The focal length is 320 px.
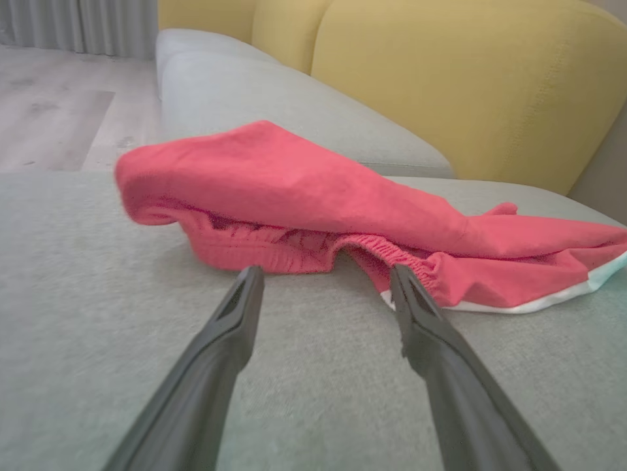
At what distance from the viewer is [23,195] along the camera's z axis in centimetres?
23.0

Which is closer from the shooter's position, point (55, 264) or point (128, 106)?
point (55, 264)

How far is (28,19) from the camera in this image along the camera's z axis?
2.505 m

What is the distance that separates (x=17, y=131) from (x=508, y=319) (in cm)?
167.8

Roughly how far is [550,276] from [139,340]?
0.857 feet

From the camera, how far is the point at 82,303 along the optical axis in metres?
0.154

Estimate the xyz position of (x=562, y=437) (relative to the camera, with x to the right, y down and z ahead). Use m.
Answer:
(0.121, 0.098, 0.141)

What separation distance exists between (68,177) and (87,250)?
0.119 m

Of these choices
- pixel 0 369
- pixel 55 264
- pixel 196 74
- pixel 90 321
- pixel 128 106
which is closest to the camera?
pixel 0 369

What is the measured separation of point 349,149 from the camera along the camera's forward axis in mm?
595

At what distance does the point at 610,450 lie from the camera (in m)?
0.140

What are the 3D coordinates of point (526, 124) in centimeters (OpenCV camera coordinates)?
(42.1, -22.0, 61.8)

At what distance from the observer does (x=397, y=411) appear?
136mm

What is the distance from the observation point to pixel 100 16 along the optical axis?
2685 mm

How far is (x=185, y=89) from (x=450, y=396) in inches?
32.94

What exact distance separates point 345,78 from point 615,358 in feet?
3.742

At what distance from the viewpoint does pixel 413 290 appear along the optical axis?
0.094 metres

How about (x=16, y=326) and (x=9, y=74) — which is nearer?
(x=16, y=326)

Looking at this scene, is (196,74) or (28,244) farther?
(196,74)

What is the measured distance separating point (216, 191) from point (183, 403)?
127mm

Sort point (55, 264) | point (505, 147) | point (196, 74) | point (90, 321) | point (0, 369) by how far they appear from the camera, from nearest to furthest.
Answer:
1. point (0, 369)
2. point (90, 321)
3. point (55, 264)
4. point (505, 147)
5. point (196, 74)

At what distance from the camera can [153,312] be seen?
15.7 centimetres

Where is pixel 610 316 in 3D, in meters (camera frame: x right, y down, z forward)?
(0.233, 0.063, 0.231)
